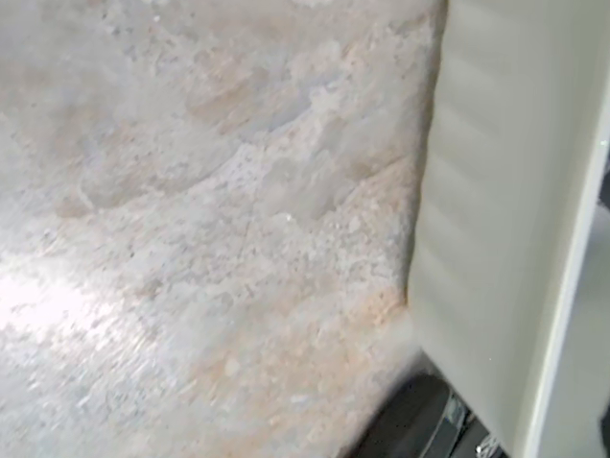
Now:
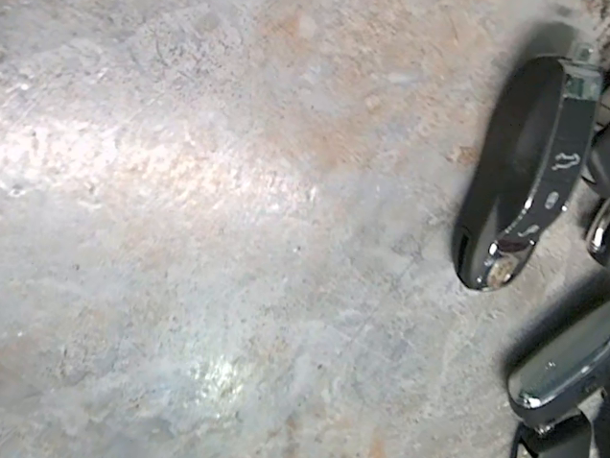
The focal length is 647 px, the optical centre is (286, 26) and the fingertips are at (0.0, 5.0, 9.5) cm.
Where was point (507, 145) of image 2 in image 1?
[388, 446]
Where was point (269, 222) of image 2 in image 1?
out of view
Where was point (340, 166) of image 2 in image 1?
out of view
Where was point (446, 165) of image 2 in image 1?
out of view
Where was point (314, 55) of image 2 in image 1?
[233, 388]
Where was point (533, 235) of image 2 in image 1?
out of view
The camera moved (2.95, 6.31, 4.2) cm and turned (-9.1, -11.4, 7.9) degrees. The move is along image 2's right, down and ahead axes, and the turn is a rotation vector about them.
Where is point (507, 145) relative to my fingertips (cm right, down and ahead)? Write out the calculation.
Same point in image 1: (388, 446)
Lens distortion: small, but non-square pixels can throw off triangulation
Depth by eye ≈ 19.8 cm
Right of the camera ≈ 6.8 cm
Down from the camera ≈ 3.4 cm
From the fingertips = (right, down, depth) − fingertips = (6.8, 3.4, 19.8) − (0.0, 5.0, 9.5) = (6.8, -1.6, 10.3) cm
If I closed now, would that point be between the fingertips? no
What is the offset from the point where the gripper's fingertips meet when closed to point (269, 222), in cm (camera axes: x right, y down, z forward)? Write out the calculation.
Same point in image 1: out of view, so can't triangulate
Depth by eye ≈ 18.3 cm
Right of the camera ≈ -0.5 cm
Down from the camera ≈ 5.2 cm
From the fingertips = (right, down, depth) − fingertips = (-0.5, 5.2, 18.3) − (0.0, 5.0, 9.5) = (-0.5, 0.2, 8.8) cm
If I closed now, would that point be between the fingertips? no
